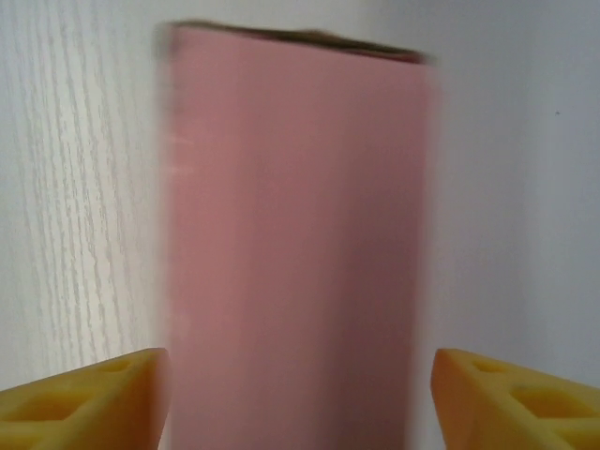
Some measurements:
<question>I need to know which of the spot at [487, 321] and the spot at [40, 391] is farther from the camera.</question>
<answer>the spot at [487, 321]</answer>
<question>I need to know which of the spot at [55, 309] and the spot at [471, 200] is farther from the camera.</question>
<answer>the spot at [471, 200]</answer>
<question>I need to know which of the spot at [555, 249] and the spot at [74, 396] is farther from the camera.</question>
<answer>the spot at [555, 249]</answer>
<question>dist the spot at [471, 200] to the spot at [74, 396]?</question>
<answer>0.160 metres</answer>
